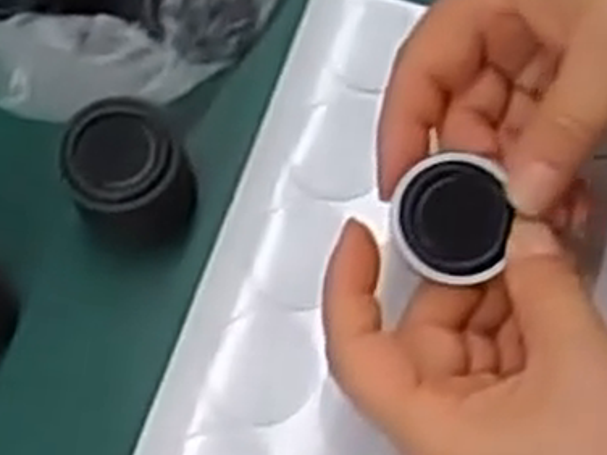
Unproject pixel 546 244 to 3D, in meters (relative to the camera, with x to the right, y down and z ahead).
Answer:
(0.071, 0.005, 0.364)

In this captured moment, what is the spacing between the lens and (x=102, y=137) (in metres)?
0.412

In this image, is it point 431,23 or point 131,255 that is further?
point 131,255

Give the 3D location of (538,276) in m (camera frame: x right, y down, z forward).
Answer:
(0.067, 0.014, 0.354)

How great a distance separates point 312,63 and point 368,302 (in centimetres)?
12.4

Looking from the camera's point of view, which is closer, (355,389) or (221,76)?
(355,389)

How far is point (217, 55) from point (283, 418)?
0.131 m

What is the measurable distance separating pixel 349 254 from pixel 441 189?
0.033 metres

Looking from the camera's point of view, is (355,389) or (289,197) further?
(289,197)

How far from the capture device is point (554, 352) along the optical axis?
338 millimetres

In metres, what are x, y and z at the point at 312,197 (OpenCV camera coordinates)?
(0.003, -0.010, 0.439)

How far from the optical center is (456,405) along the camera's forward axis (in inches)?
13.28

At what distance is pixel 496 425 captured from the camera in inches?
13.11

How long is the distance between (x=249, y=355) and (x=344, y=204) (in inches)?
2.44

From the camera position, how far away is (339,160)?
44.3 centimetres

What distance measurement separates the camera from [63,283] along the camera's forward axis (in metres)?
0.451

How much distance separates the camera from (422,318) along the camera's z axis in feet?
1.219

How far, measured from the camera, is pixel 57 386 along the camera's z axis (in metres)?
0.448

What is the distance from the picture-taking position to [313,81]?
0.452m

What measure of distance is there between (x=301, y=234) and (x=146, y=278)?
6.0 cm

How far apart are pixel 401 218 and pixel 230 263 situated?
0.084 m
